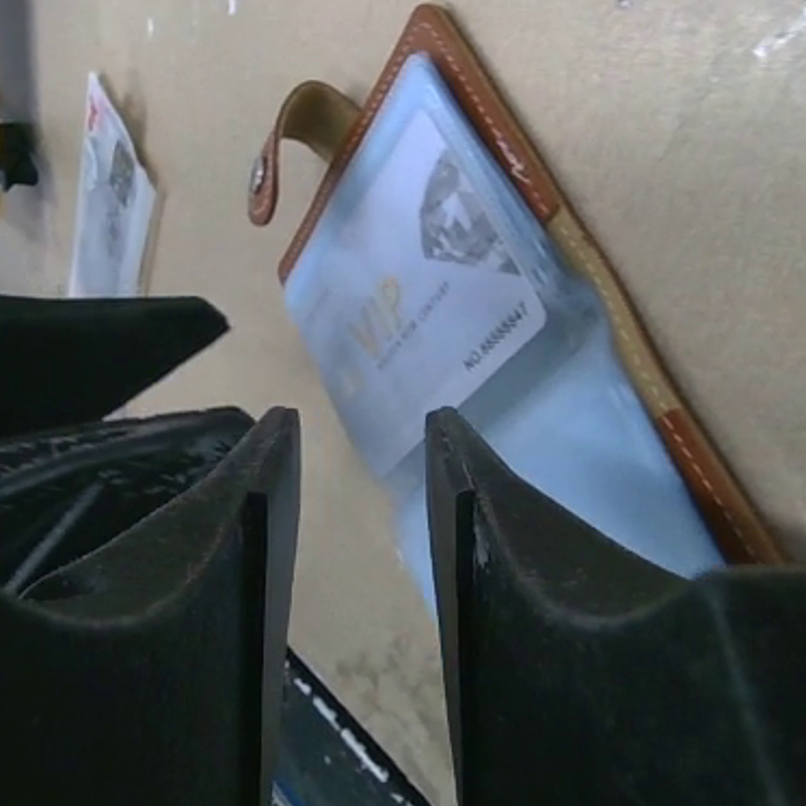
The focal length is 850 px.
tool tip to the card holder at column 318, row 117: 10cm
